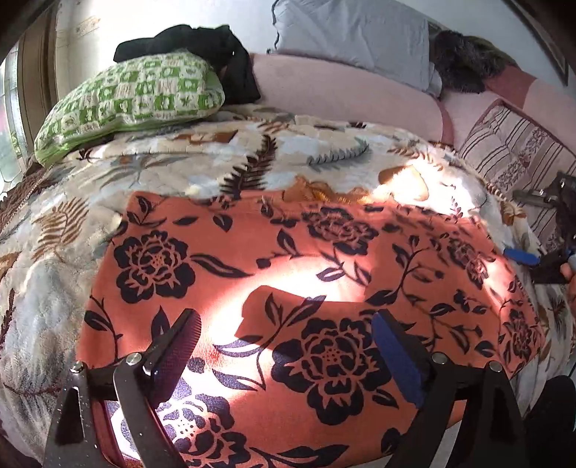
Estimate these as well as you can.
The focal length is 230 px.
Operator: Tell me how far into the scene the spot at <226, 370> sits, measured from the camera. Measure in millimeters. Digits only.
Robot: 110
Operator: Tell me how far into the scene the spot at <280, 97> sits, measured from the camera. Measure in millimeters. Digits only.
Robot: 516
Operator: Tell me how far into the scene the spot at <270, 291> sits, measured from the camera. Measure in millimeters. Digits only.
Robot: 155
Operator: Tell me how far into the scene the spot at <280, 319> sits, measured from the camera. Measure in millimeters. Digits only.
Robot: 141
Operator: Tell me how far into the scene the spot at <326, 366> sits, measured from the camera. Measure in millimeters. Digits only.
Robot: 117
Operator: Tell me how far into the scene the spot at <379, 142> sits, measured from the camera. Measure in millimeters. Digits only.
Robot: 510
